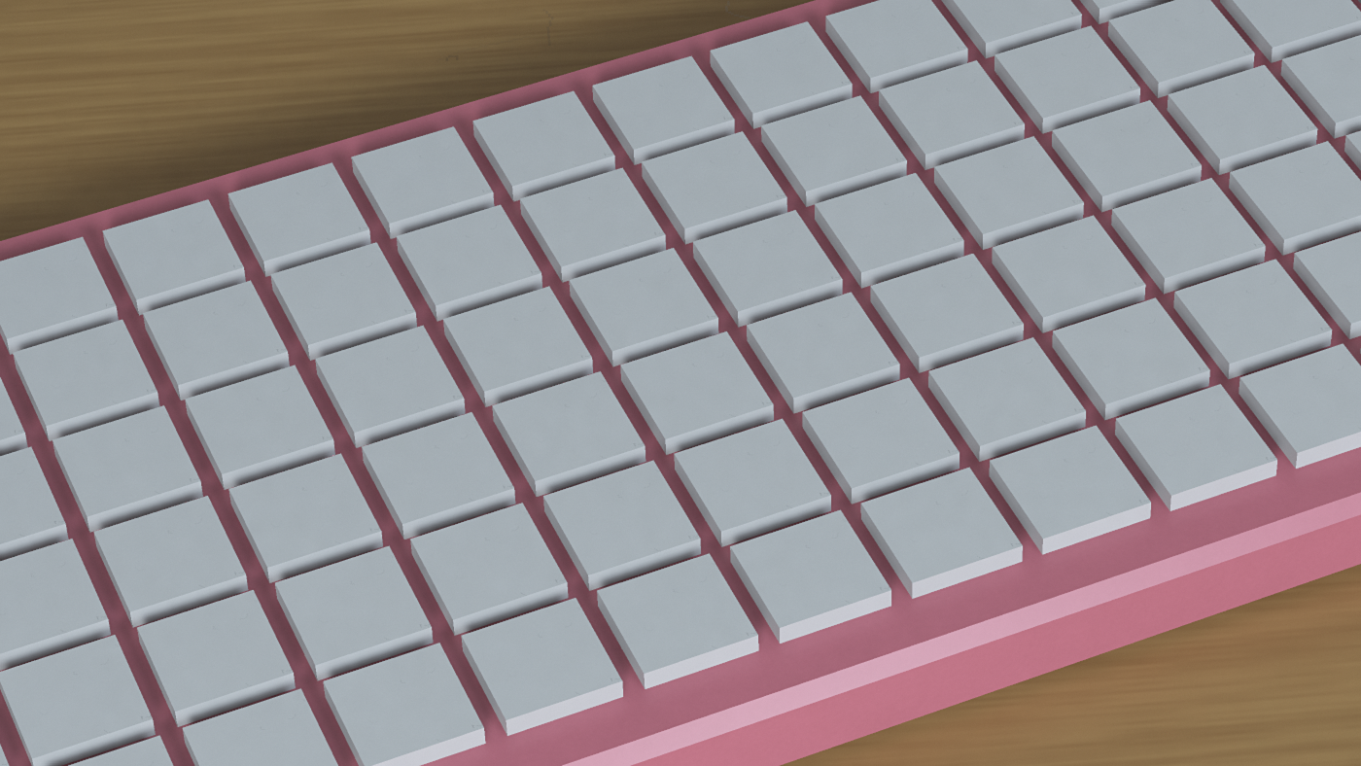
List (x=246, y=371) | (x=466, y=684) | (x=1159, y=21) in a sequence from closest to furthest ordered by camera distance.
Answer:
1. (x=466, y=684)
2. (x=246, y=371)
3. (x=1159, y=21)

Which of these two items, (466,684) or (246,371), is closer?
(466,684)

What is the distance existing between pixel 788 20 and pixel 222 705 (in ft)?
0.51

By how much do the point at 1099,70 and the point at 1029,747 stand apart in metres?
0.12

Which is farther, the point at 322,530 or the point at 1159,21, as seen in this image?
the point at 1159,21

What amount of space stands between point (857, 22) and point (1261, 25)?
60 mm

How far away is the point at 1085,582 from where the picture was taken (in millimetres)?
547

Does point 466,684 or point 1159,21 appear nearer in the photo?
point 466,684

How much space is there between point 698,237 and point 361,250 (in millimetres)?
48

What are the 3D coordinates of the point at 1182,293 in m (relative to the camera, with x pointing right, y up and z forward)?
(0.070, 0.013, 0.582)

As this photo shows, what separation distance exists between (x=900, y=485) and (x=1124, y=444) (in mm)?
31

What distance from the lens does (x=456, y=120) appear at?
2.028 feet

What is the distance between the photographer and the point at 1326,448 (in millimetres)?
561

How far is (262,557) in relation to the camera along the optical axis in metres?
0.55

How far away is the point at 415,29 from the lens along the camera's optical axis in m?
0.66

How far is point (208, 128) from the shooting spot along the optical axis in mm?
640

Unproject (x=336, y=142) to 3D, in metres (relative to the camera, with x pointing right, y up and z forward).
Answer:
(-0.051, 0.036, 0.615)

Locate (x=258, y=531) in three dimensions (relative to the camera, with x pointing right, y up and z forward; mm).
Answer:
(-56, -20, 554)

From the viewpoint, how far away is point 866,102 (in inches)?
24.33

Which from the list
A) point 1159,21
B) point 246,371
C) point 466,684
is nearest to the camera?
point 466,684

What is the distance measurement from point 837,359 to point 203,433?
0.09m

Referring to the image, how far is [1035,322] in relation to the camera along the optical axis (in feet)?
1.91

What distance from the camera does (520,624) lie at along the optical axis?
21.29 inches
